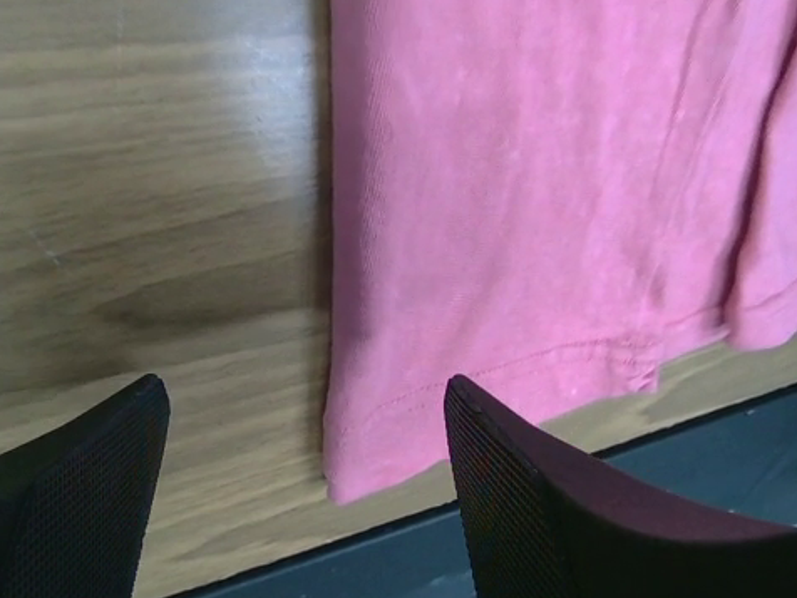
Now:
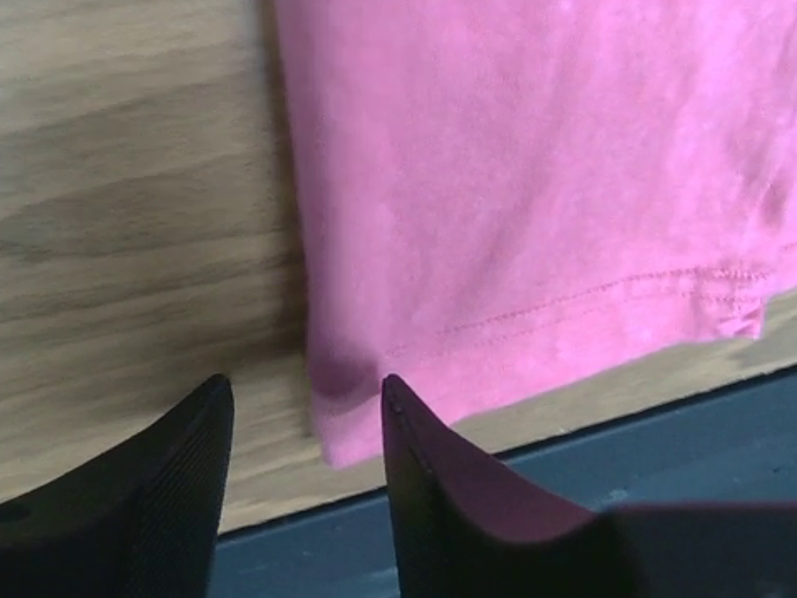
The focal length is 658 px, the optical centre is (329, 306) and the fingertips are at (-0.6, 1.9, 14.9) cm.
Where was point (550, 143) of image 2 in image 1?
[503, 245]
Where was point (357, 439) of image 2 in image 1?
[359, 477]
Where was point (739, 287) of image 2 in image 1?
[638, 353]
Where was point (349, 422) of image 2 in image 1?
[355, 460]
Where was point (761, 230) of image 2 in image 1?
[650, 310]
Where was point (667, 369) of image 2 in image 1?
[593, 422]
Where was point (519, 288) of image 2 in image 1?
[482, 353]
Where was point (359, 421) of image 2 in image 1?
[362, 459]
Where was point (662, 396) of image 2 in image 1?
[590, 446]
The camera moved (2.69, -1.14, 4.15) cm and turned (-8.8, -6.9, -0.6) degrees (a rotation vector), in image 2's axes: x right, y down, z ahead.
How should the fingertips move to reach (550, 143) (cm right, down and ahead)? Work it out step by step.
Match in image 1: (503, 245)
Lens distortion: small
Corrected for the turn = (503, 245) rotated by (8.8, 6.9, 0.6) degrees = (598, 138)
Shift in x = 598 - 550 = 48 px
Pixels from centre = 598 - 329 = 269 px
Depth = (focal length · move right - pixels from centre · move ahead) / shift = (658 · 2.69 - 269 · 4.15) / 48 = (1770.02 - 1116.35) / 48 = 653.67 / 48 = 13.6 cm
Right of the camera = (x - centre x) · depth / focal length = (550 - 329) · 13.6 / 658 = 4.6 cm
Down from the camera = (y - centre y) · depth / focal length = (143 - 306) · 13.6 / 658 = -3.4 cm
From the fingertips = (right, down, depth) - fingertips = (4.6, -3.4, 13.6) - (-0.6, 1.9, 14.9) = (5.2, -5.3, -1.3) cm
Between the fingers? no
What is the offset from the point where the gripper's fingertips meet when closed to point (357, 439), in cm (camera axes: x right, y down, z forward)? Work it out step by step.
Match in image 1: (359, 477)
Lens distortion: small
Corrected for the turn = (359, 477) rotated by (8.8, 6.9, 0.6) degrees = (436, 375)
Shift in x = 436 - 357 = 79 px
Pixels from centre = 436 - 329 = 107 px
Depth = (focal length · move right - pixels from centre · move ahead) / shift = (658 · 2.69 - 107 · 4.15) / 79 = (1770.02 - 444.05) / 79 = 1325.97 / 79 = 16.8 cm
Right of the camera = (x - centre x) · depth / focal length = (357 - 329) · 16.8 / 658 = 0.7 cm
Down from the camera = (y - centre y) · depth / focal length = (439 - 306) · 16.8 / 658 = 3.4 cm
From the fingertips = (right, down, depth) - fingertips = (0.7, 3.4, 16.8) - (-0.6, 1.9, 14.9) = (1.3, 1.5, 1.9) cm
Between the fingers? no
